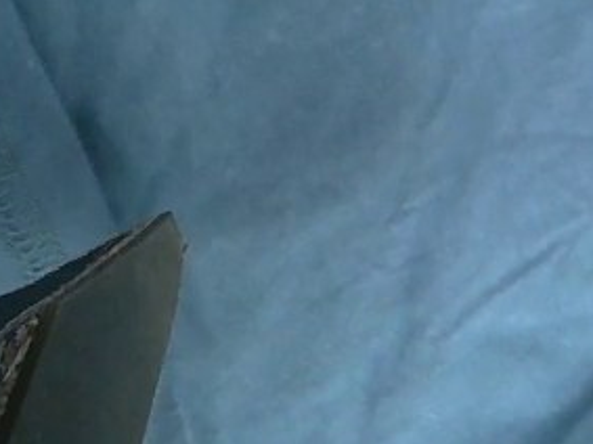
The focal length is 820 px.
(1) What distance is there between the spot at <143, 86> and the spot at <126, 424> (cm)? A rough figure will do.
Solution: Roughly 6cm.
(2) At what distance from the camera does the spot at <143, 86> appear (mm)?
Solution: Roughly 157mm.
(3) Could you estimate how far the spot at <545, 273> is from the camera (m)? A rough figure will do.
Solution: Roughly 0.19m.
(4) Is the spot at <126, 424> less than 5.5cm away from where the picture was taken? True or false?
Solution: False.
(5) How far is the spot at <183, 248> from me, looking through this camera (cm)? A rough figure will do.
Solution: Roughly 16cm.
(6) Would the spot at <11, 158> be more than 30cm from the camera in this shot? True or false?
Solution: False.
